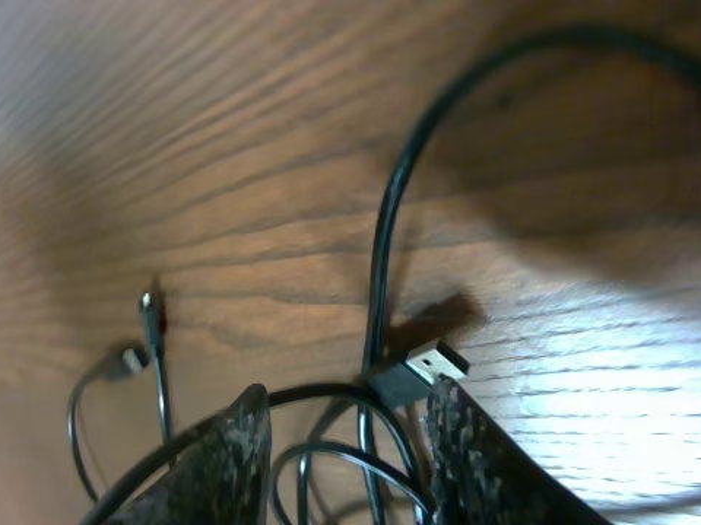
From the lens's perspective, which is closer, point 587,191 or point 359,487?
point 587,191

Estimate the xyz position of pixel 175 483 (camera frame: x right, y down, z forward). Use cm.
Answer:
(-2.3, 2.9, 6.2)

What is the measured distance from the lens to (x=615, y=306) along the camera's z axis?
11.5 cm

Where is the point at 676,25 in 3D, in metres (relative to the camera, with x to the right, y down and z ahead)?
(0.066, -0.048, 0.096)

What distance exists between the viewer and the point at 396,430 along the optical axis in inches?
5.99

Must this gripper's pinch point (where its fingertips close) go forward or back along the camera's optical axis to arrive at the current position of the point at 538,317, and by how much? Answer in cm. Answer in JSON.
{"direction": "forward", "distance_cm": 3.1}

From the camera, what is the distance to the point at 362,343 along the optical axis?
6.31 inches

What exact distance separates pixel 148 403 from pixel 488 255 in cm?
20.6

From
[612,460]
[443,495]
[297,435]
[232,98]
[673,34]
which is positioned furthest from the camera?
[297,435]

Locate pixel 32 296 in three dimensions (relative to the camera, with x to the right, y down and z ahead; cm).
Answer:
(-20.9, 2.3, 30.5)

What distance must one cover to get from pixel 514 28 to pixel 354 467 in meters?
0.15

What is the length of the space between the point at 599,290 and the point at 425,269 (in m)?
0.05

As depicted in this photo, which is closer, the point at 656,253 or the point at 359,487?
the point at 656,253

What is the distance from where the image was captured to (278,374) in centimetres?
18.8

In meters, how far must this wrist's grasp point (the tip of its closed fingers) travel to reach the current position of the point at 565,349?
0.07

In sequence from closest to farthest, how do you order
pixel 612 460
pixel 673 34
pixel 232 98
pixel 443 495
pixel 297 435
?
1. pixel 443 495
2. pixel 673 34
3. pixel 612 460
4. pixel 232 98
5. pixel 297 435

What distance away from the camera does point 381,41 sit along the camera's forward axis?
0.429ft

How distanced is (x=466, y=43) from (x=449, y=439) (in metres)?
0.10

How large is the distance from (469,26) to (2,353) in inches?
16.34

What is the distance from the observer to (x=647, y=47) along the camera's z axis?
9.9cm

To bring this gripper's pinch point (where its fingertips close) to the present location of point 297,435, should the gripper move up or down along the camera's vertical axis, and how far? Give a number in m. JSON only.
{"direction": "down", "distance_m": 0.035}

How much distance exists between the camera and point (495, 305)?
0.13 metres

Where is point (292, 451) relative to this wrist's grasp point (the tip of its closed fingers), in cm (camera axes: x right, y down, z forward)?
(-2.0, 4.1, 9.3)

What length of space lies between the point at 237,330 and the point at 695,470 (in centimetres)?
15.4

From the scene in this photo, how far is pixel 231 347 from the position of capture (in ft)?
0.66

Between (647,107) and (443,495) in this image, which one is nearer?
(443,495)

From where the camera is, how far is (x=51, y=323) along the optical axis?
298 millimetres
